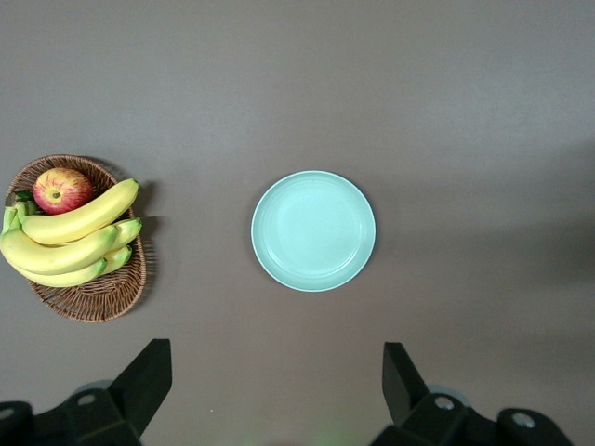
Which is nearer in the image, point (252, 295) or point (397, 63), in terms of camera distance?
point (397, 63)

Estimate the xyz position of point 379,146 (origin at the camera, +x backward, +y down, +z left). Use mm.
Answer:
(-576, -129, -127)

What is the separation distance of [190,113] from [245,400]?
518 millimetres

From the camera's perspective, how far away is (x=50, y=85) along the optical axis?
557 mm

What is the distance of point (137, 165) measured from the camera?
0.58 meters

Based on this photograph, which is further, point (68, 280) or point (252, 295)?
point (252, 295)

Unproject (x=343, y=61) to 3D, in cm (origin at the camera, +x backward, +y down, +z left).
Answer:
(-55.1, -25.4, -6.6)

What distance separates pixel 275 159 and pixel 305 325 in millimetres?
294

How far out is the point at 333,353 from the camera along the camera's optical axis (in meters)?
0.65

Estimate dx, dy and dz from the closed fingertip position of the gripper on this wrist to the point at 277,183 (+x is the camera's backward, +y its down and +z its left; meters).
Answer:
(-0.399, -0.130, 0.025)

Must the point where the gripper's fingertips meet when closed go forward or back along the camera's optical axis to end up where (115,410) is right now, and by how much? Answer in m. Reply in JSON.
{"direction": "back", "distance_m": 0.060}

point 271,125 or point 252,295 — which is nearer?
point 271,125

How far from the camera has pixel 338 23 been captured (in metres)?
0.54

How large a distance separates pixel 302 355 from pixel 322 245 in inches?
8.23

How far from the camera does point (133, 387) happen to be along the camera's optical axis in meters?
0.12

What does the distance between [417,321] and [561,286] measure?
0.841 ft

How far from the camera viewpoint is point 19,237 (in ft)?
1.71

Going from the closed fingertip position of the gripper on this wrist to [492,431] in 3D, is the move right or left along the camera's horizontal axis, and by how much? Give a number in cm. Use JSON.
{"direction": "right", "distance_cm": 6.4}

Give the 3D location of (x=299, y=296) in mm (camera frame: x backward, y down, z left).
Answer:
(-628, 122, 1)

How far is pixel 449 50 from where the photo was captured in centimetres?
54.7

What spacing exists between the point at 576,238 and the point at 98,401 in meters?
0.73

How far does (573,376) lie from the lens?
2.150ft

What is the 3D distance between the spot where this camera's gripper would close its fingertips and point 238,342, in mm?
514

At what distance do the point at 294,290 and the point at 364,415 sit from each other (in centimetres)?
28.4

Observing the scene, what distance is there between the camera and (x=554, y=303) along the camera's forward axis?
62.8 centimetres
